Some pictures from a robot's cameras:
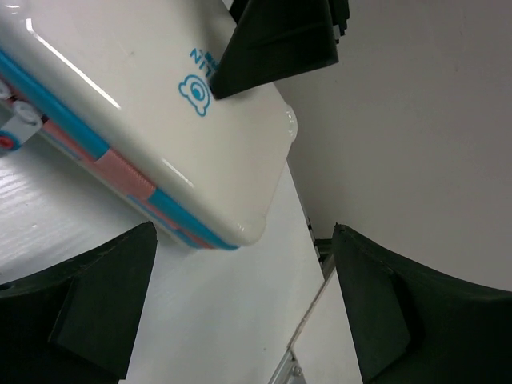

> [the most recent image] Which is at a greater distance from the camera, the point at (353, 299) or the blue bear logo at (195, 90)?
blue bear logo at (195, 90)
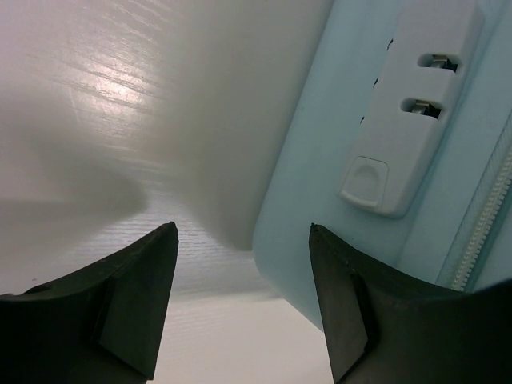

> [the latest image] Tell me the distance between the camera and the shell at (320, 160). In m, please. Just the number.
0.161
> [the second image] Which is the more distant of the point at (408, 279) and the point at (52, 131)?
point at (52, 131)
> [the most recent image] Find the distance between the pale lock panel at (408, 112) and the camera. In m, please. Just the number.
0.120
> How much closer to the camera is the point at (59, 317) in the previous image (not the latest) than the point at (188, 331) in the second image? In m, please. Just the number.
0.127
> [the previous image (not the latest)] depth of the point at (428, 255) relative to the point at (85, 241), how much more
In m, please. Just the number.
0.245
